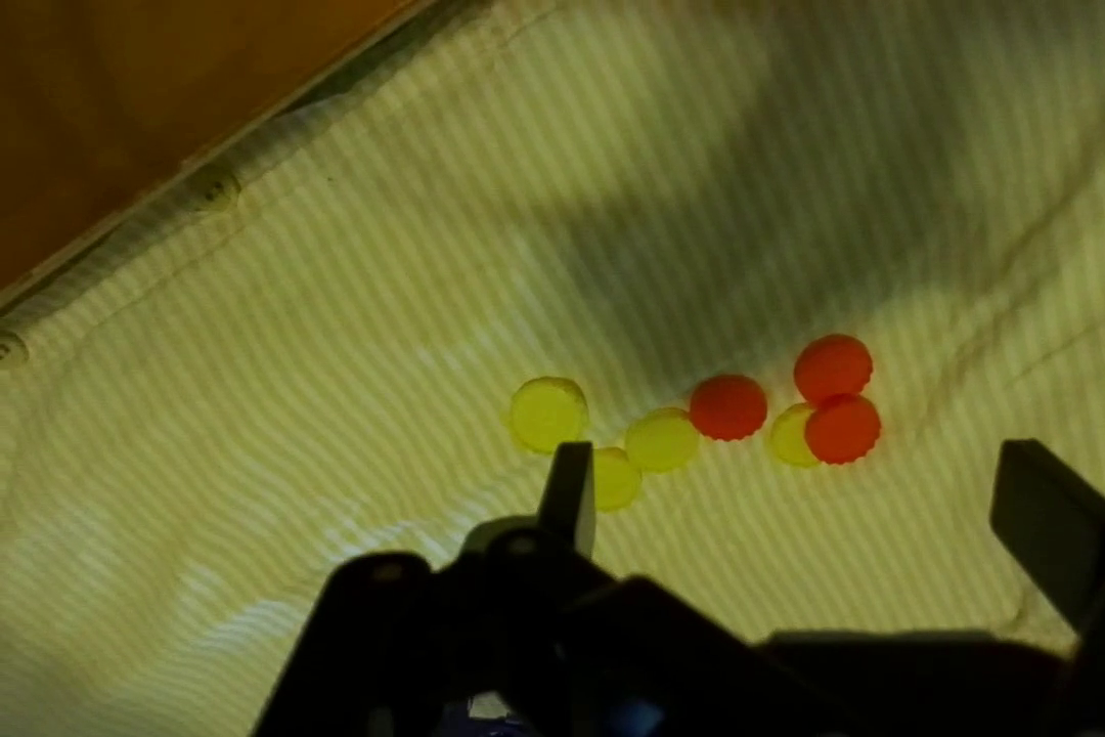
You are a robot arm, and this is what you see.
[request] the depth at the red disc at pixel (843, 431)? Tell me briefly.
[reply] About 31.3cm.
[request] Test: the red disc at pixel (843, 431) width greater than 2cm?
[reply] yes
